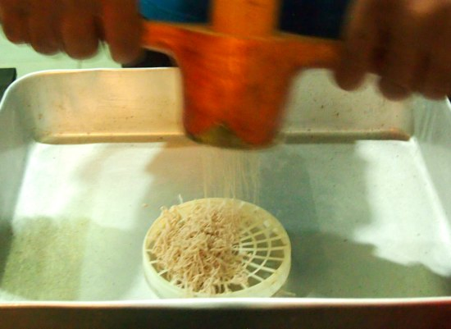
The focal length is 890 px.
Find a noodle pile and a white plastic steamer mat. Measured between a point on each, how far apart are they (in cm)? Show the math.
Noodle pile: pixel (202, 248), depth ≈ 83.2 cm
White plastic steamer mat: pixel (251, 245), depth ≈ 85.6 cm
Offset across the image ≈ 4.7 cm
Depth offset = 85.6 - 83.2 = 2.4 cm
Distance = √(offset across the image² + depth offset²) = √(4.7² + 2.4²) = 5.3 cm
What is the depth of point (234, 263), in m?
0.828
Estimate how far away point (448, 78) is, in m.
0.637
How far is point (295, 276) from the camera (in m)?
0.851
